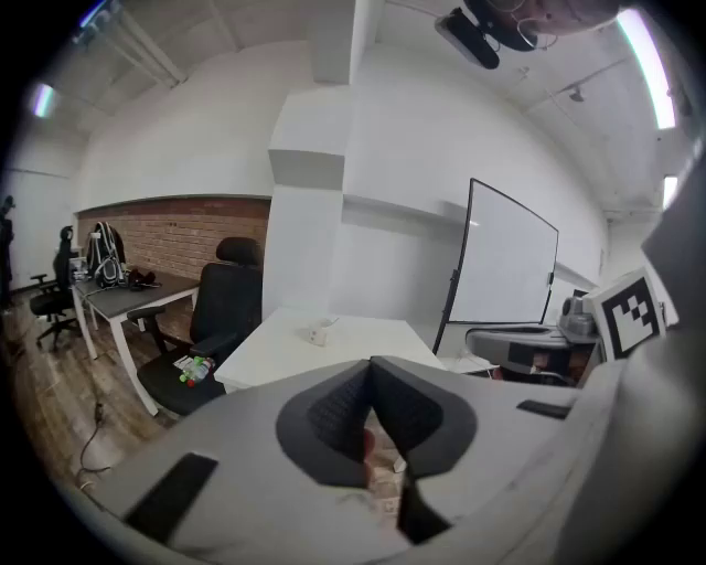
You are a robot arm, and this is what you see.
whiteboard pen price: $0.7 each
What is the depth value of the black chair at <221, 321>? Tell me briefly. I'd estimate 819 millimeters.
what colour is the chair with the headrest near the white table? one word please black
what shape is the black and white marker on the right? roughly square
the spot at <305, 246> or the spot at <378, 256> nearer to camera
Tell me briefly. The spot at <305, 246> is in front.
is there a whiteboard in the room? yes, there is
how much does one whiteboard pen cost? one whiteboard pen costs $0.7.
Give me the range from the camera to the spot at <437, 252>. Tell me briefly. I'd estimate 1126 millimeters.
